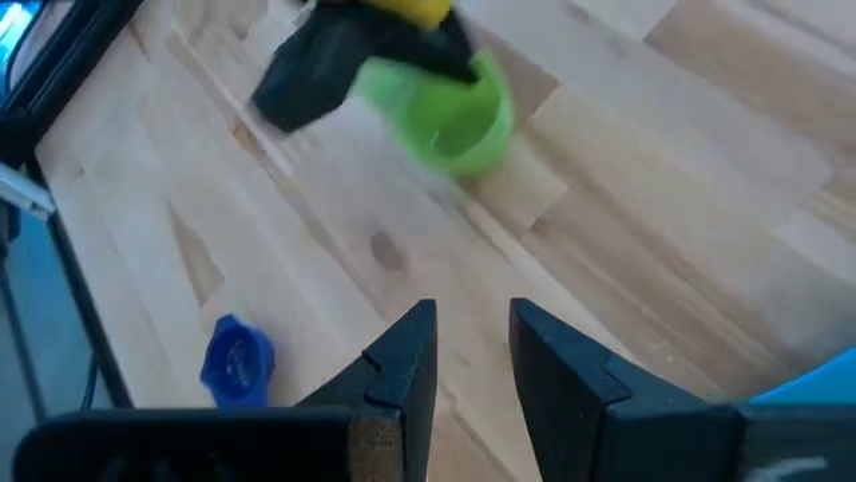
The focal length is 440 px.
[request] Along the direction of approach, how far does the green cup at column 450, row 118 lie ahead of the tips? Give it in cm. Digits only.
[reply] 18.7
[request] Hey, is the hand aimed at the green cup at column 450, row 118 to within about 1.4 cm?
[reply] No
